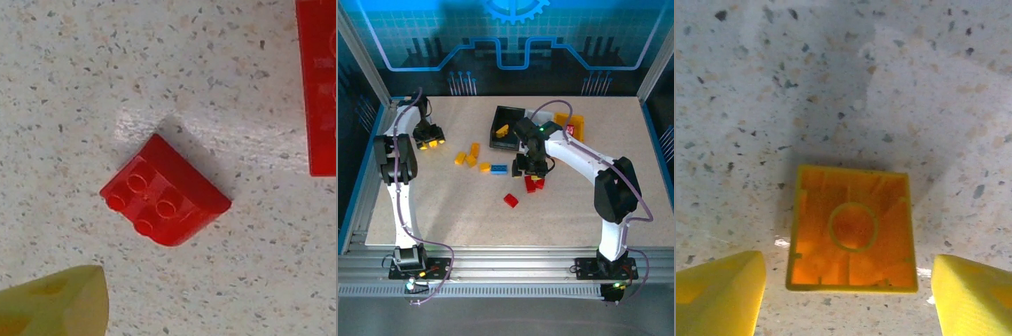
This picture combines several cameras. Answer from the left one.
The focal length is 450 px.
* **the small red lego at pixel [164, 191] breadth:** 44 millimetres.
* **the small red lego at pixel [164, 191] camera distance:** 186 millimetres.
